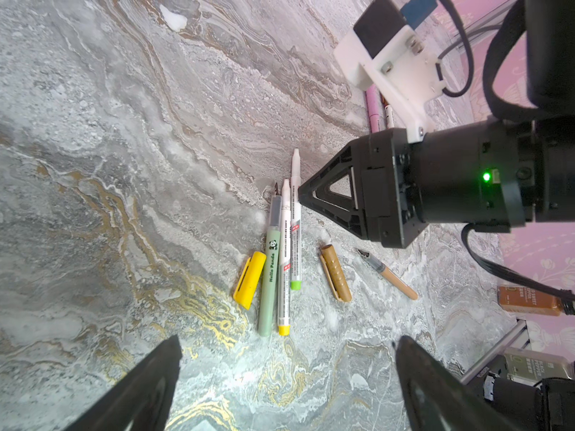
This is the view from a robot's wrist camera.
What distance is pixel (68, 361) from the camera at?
Looks like 13 centimeters.
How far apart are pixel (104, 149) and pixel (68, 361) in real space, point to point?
~12 centimeters
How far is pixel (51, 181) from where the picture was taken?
14 centimeters.
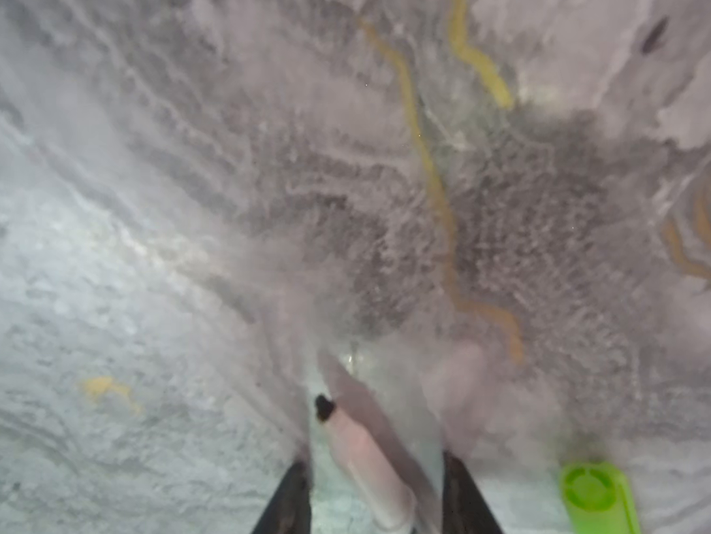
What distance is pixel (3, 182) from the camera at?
Looks like 7 centimeters.
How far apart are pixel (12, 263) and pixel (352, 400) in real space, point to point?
~6 centimeters
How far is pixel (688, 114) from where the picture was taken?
6 centimeters.
